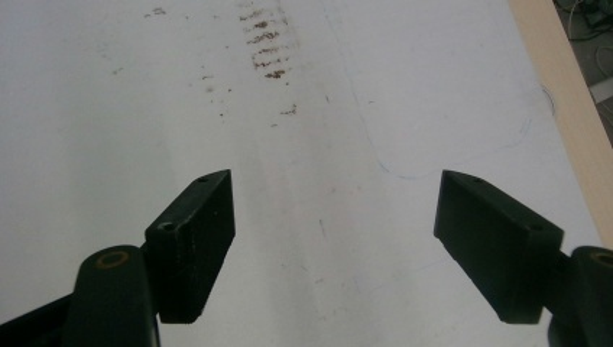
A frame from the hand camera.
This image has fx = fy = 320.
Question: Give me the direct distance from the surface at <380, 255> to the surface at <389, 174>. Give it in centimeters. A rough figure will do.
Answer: Around 7 centimeters.

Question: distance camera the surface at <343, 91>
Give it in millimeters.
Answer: About 269 millimeters.

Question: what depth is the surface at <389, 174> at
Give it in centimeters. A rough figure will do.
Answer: 27 centimeters.

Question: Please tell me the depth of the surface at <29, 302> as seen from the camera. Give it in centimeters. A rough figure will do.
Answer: That's 20 centimeters.

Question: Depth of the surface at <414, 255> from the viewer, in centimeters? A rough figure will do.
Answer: Its depth is about 26 centimeters.

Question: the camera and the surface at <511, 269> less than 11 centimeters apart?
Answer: yes

